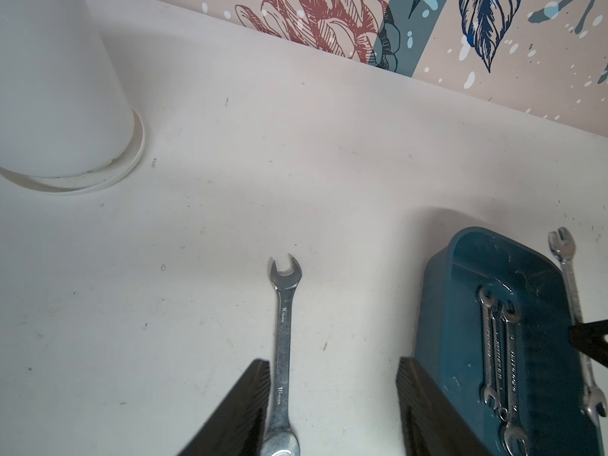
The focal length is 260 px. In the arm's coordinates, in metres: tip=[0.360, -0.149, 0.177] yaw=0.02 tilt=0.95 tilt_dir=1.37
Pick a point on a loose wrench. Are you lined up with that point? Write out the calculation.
Loose wrench: pixel (281, 335)
Going straight down, the gripper lands at: (284, 360)
Error right in the picture ≈ -0.006 m
Error up in the picture ≈ 0.020 m
Picture right, in the arm's axes = (cos(yaw), sin(yaw)) = (cos(0.02), sin(0.02)) = (1.000, 0.020)
Picture up, in the arm's axes = (-sin(yaw), cos(yaw)) = (-0.020, 1.000)
Move = error right * picture right + error up * picture up = -0.006 * (1.000, 0.020) + 0.020 * (-0.020, 1.000) = (-0.006, 0.020) m
Goal = tip + move = (0.360, -0.149) + (-0.006, 0.020) = (0.354, -0.129) m
Length of the move = sqrt((-0.006)^2 + 0.020^2) = 0.021 m
Lined up (within 0.02 m)? 0.021 >= 0.02, so no
